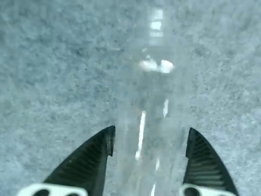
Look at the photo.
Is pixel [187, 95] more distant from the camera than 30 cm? No.
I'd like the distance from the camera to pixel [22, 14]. 11.5 cm.
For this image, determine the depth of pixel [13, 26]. 11.7 cm.
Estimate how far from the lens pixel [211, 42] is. 12.2 cm.
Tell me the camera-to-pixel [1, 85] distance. 13.1 cm.
